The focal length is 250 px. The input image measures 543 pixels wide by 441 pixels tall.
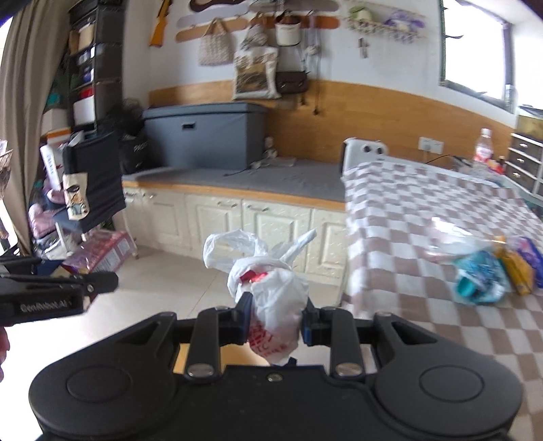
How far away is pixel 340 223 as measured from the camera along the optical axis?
45.41 inches

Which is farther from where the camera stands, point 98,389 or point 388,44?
point 388,44

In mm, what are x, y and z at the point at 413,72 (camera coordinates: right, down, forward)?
(841, -1004, 1148)

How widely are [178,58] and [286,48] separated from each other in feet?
2.719

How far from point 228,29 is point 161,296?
174.9cm

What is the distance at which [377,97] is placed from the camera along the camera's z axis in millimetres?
1295

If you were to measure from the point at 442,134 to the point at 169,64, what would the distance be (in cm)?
200.0

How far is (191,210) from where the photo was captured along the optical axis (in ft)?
4.412

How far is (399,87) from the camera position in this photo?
122.2 centimetres

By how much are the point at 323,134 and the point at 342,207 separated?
660mm

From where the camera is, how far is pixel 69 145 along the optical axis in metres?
0.836

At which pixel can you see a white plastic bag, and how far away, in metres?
(272, 299), 0.121 metres

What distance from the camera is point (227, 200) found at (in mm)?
1252

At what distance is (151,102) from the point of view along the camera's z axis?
164.4 centimetres

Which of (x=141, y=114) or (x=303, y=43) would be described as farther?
(x=141, y=114)

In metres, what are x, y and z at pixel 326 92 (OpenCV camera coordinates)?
(0.304, -0.884, 1.360)

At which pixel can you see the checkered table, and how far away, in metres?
[424,210], 0.466 metres

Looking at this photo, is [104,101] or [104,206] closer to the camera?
[104,206]

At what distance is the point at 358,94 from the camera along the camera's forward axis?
1.317 meters

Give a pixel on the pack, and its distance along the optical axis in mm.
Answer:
(98, 254), 182 mm
